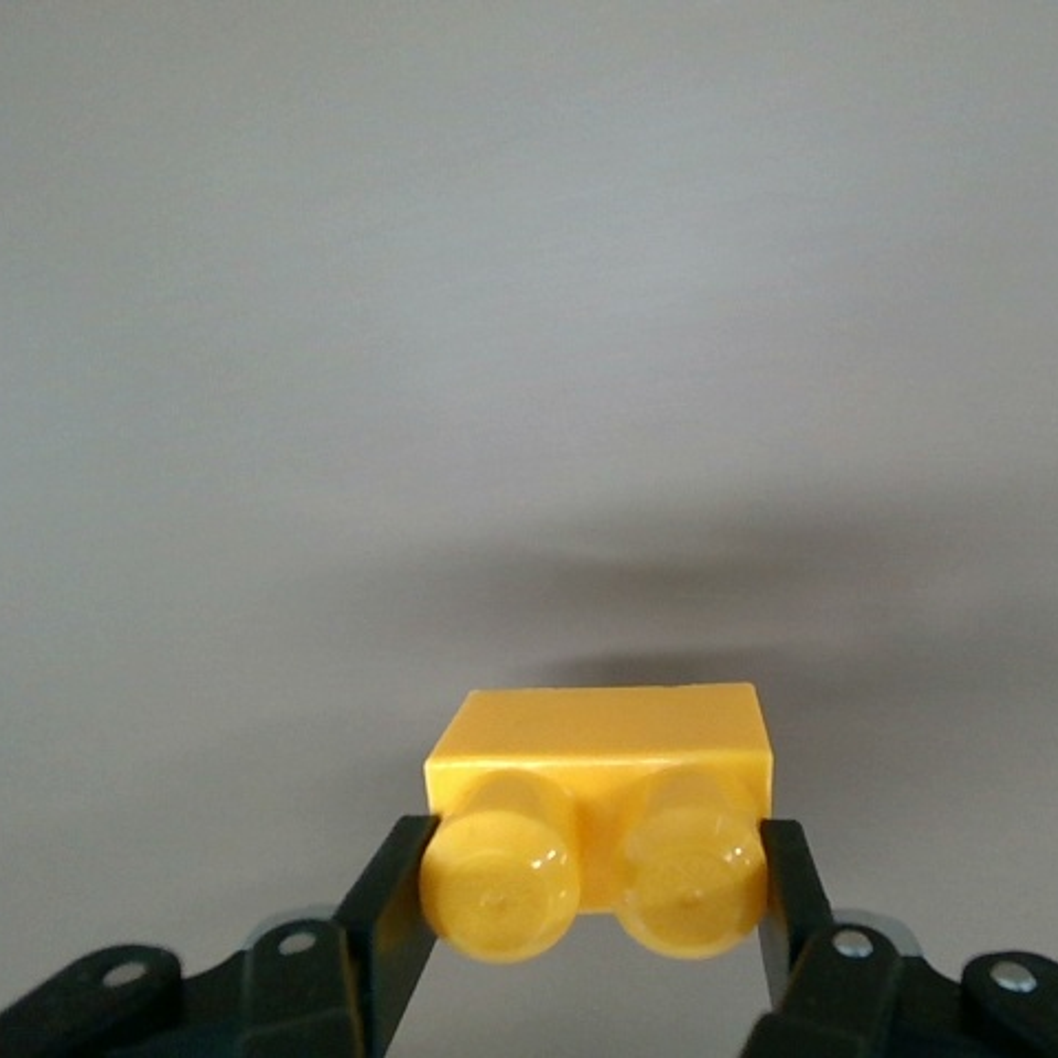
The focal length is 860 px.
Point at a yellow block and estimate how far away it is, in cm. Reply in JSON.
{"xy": [585, 799], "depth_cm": 15.6}
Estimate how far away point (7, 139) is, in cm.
23.4
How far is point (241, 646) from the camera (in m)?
0.26
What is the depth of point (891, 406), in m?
0.25
